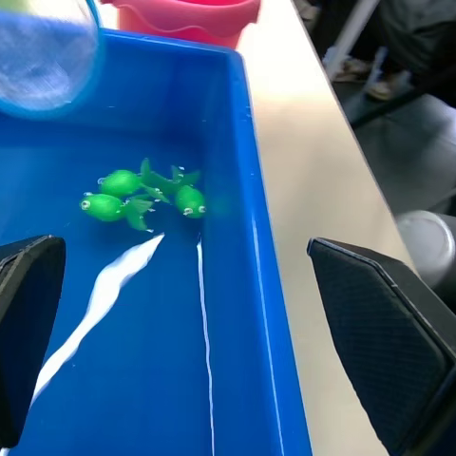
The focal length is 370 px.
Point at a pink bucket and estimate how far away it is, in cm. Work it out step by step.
Position in the image: (187, 19)
Opposite edges: (117, 24), (247, 24)
Size in the image = 247 - 117 = 130 px
Actual size ≈ 8.9 cm
Depth = focal length * actual size / size in the image = 370 * 8.9 / 130 = 25.3 cm
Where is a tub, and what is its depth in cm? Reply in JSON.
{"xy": [254, 238], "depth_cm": 14.2}
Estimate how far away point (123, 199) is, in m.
0.202
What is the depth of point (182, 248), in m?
0.203
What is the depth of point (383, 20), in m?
0.973
